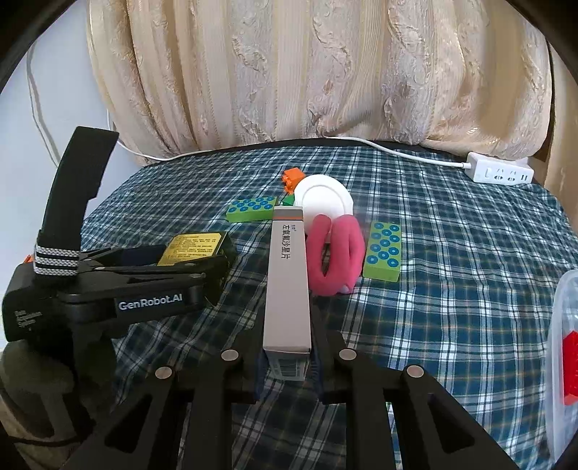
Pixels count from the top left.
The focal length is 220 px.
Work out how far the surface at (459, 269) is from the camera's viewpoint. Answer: Approx. 16.4cm
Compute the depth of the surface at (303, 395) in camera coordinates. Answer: Approx. 12.2cm
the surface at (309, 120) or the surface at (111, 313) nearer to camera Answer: The surface at (111, 313)
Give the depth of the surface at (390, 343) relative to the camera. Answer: Approx. 13.6cm
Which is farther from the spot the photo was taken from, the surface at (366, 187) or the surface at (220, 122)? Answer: The surface at (220, 122)
